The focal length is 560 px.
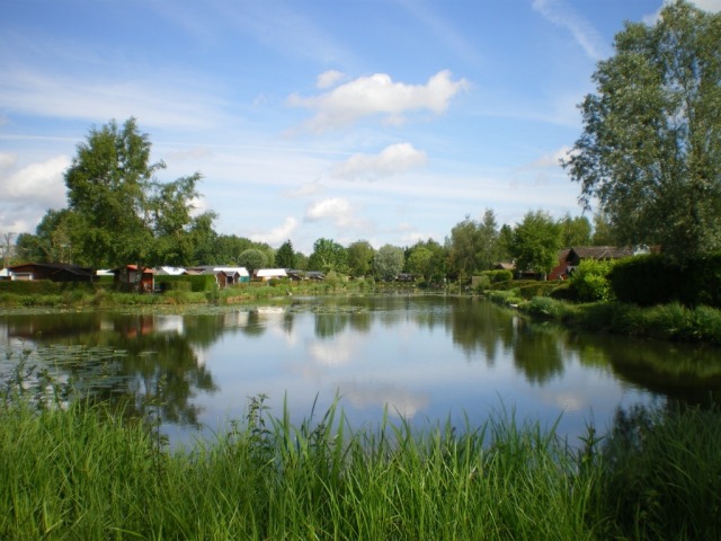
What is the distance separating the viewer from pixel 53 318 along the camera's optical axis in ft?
90.3

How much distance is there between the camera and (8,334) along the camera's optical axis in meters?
20.2

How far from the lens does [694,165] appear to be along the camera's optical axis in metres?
17.7

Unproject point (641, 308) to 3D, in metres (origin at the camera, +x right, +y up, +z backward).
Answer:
(10.08, -1.35, -20.12)

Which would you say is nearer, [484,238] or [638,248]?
[638,248]

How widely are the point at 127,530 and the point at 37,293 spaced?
1576 inches

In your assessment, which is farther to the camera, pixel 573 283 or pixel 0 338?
pixel 573 283

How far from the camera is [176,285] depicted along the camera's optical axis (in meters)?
43.8

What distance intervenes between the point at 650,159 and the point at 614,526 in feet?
56.0

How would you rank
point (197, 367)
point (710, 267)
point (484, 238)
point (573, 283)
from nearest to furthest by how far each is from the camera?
1. point (197, 367)
2. point (710, 267)
3. point (573, 283)
4. point (484, 238)

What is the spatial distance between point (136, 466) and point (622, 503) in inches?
155

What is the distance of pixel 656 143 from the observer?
1881cm

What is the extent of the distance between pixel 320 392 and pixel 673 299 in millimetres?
14808

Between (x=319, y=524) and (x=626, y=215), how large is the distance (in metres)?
17.8

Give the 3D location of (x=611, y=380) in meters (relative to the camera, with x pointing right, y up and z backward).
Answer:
(5.39, -2.36, -12.07)

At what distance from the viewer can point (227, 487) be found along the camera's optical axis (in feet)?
13.6

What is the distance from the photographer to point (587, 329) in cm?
2188

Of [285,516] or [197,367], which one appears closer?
[285,516]

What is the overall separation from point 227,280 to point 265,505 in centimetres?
6743

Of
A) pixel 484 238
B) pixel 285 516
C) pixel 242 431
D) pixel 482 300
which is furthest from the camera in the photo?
pixel 484 238

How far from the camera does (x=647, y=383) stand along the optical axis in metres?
11.6

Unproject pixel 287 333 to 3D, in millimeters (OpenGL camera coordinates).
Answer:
(-2929, -2520, -22609)

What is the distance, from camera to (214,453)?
4.75 meters
